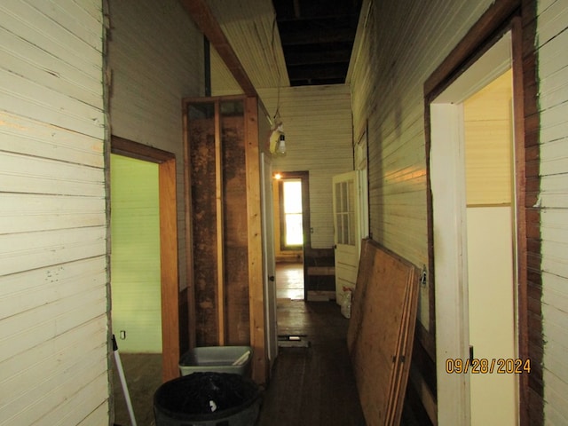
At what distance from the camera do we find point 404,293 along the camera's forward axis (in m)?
2.07

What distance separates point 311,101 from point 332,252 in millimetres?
2911

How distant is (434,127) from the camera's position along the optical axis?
5.93 feet

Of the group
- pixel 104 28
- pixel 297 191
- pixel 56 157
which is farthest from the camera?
pixel 297 191

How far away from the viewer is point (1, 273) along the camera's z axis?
3.13 feet

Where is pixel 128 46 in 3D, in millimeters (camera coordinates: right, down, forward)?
(-1161, -1241, 2410)

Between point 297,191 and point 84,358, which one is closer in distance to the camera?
point 84,358

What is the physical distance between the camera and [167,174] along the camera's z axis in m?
2.97

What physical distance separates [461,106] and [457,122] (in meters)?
0.09

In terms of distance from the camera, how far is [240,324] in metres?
3.20

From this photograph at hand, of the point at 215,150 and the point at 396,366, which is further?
the point at 215,150

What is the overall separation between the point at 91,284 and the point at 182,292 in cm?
179

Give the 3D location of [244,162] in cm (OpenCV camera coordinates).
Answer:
(-39, -49, 317)

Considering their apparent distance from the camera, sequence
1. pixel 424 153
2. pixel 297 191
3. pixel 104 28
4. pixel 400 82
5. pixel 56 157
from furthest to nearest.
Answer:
1. pixel 297 191
2. pixel 400 82
3. pixel 424 153
4. pixel 104 28
5. pixel 56 157

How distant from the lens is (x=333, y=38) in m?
4.49

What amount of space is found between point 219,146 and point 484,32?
7.60 feet

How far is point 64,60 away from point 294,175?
520 cm

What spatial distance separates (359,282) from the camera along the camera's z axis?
3779mm

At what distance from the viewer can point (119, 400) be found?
3.03 meters

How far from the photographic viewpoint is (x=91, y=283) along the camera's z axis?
130cm

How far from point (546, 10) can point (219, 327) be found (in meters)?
3.07

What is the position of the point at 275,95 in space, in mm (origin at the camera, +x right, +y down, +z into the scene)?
(-163, -2275, 6254)

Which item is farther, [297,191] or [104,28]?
[297,191]
